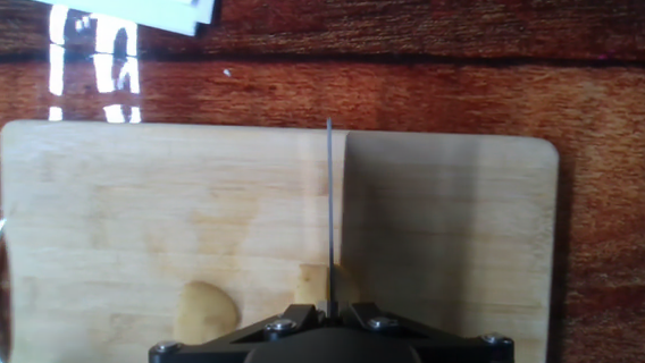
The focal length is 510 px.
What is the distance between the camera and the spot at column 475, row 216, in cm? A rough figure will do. That's 29 centimeters.
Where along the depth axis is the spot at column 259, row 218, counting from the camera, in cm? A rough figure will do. 31 centimeters, roughly.
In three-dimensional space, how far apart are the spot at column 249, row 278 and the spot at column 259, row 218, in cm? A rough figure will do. That's roughly 4 centimeters.
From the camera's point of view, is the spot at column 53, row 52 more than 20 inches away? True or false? false
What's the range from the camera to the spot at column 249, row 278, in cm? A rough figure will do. That's 31 centimeters.
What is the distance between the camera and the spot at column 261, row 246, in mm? About 311 millimeters from the camera.
